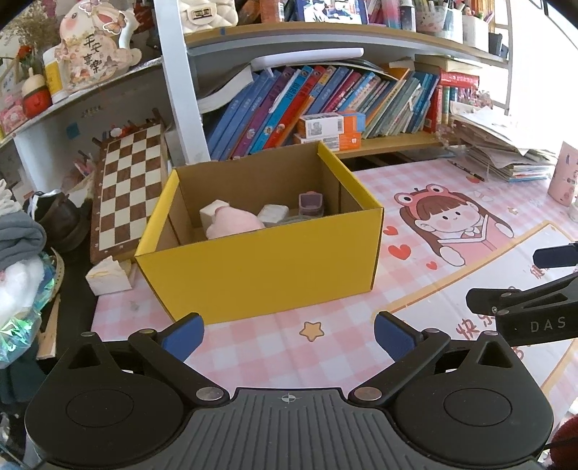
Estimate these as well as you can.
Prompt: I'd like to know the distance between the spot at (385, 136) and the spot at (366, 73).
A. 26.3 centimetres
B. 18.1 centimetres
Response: B.

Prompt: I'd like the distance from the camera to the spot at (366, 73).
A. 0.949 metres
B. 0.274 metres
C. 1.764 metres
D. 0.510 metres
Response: D.

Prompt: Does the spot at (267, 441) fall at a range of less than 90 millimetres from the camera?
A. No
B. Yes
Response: B.

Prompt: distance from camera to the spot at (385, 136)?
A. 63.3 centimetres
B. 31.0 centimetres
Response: A.

